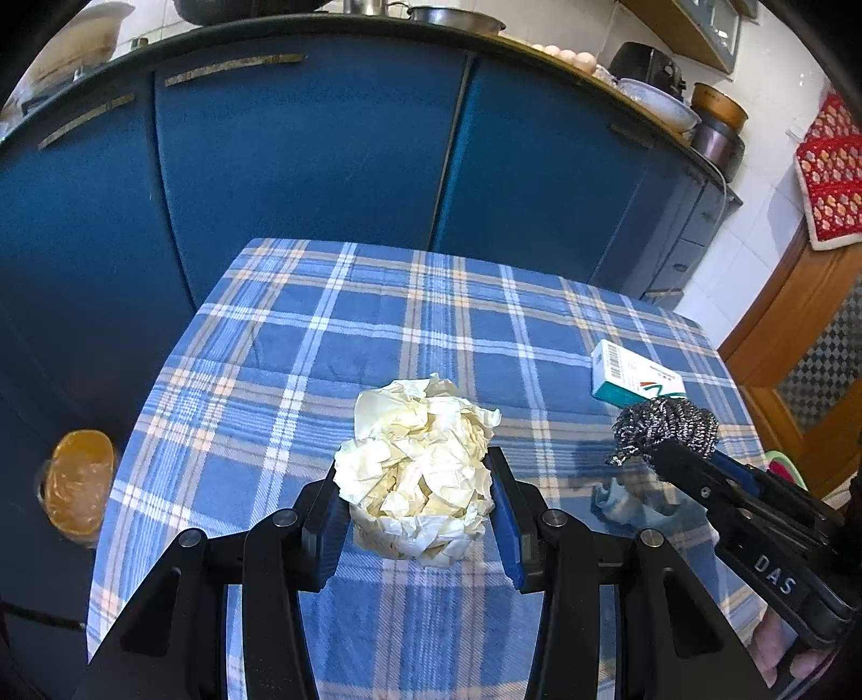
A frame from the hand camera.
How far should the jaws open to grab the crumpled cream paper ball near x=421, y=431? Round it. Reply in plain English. A grasp on the crumpled cream paper ball near x=421, y=431 requires a jaw opening of about 5 cm.
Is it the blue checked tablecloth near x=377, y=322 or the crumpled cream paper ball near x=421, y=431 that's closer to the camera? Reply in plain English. Of the blue checked tablecloth near x=377, y=322 and the crumpled cream paper ball near x=421, y=431, nearest the camera position is the crumpled cream paper ball.
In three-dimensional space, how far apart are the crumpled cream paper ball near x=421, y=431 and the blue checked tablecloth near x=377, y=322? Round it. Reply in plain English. The blue checked tablecloth near x=377, y=322 lies at a distance from the crumpled cream paper ball near x=421, y=431 of about 14 cm.
